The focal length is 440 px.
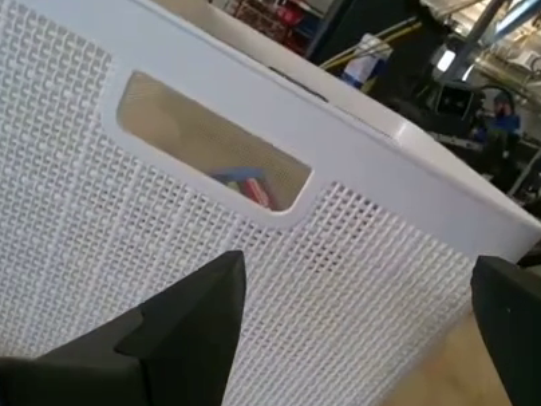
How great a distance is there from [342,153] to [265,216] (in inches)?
1.66

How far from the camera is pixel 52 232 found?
7.70 inches

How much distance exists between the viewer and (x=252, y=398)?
0.703ft

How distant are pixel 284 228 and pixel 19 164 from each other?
0.364ft

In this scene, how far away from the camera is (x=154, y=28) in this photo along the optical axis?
15.6 centimetres

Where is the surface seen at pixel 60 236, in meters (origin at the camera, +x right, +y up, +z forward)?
(-0.089, -0.014, 0.197)

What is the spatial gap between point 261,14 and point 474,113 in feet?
12.204

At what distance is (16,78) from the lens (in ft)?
0.574

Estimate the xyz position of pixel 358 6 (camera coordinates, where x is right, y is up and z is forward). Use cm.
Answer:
(22.2, 49.7, 106.3)

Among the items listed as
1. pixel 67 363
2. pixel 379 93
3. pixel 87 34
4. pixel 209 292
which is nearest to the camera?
pixel 67 363

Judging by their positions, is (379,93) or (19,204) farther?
(379,93)

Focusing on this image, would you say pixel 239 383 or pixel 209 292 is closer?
pixel 209 292

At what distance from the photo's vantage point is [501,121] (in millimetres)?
540

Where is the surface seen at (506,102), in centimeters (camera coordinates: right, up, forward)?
(31.2, 13.3, 53.6)

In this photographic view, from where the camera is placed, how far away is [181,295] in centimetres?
8.1

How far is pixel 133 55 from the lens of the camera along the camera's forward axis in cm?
16.3

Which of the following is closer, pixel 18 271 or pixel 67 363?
pixel 67 363

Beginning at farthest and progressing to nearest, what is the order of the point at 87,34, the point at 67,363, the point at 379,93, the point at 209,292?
the point at 379,93 > the point at 87,34 > the point at 209,292 > the point at 67,363

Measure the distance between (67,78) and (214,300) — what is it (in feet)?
0.421

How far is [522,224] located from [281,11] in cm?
408.8

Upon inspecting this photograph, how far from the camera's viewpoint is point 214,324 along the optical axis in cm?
8.4

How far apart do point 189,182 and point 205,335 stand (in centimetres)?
10.8

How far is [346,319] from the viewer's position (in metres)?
0.190
